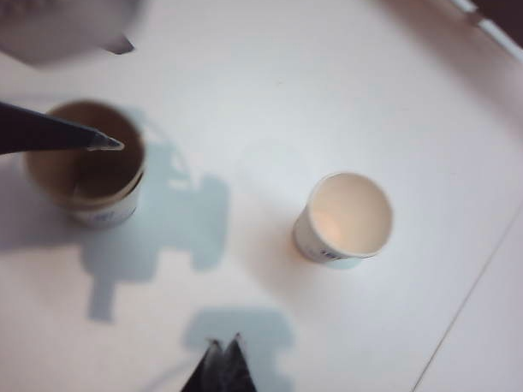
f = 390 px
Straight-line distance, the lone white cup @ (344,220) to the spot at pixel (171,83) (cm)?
About 22.9 cm apart.

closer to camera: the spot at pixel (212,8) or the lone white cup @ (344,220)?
the lone white cup @ (344,220)

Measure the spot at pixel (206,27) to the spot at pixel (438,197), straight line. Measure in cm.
Just about 32.6 cm.

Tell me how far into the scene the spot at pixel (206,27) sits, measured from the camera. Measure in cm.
That's 44.4 cm.

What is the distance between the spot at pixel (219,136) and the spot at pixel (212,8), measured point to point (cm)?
It comes to 16.4 cm.

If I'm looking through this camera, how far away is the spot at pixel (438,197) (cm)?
It's roughly 44.3 cm from the lens.

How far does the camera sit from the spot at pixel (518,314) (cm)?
It's about 41.8 cm away.

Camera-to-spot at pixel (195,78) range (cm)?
It's 42.0 cm away.

